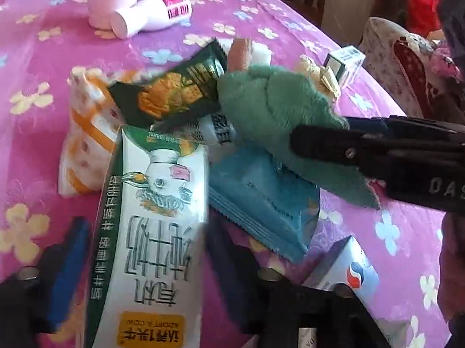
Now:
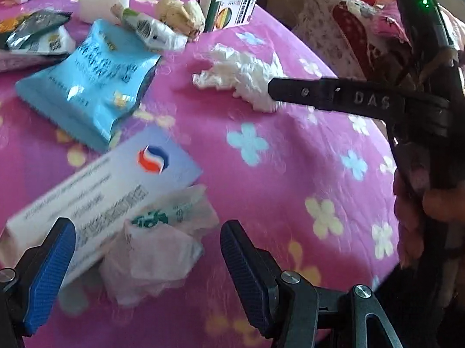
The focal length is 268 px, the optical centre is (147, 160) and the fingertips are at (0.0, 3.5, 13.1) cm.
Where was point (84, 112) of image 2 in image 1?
[290, 228]
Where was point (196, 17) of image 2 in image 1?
[339, 89]
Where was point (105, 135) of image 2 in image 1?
[304, 248]
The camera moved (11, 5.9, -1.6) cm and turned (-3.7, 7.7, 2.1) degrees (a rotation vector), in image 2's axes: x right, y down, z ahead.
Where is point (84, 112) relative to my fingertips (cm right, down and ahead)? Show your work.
Match in image 1: (290, 228)
Lens distortion: too large to triangulate
Estimated depth ≈ 17.1 cm
Right of the camera = (x − centre x) × depth / focal length = (84 − 147) × 17.1 / 268 = -4.0 cm
Down from the camera = (y − centre y) × depth / focal length = (112 − 160) × 17.1 / 268 = -3.1 cm
Offset = (right, down, depth) − fingertips = (-4.0, -3.1, 17.1) − (0.0, 3.5, 13.1) = (-4.0, -6.6, 4.0) cm
Between the fingers? no
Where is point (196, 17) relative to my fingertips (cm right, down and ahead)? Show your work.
Match in image 1: (339, 89)
Lens distortion: too large to triangulate
Estimated depth ≈ 25.4 cm
Right of the camera ≈ 5.2 cm
Down from the camera ≈ -15.3 cm
Offset = (right, down, depth) − fingertips = (5.2, -15.3, 25.4) − (0.0, 3.5, 13.1) = (5.2, -18.8, 12.3) cm
Between the fingers? no
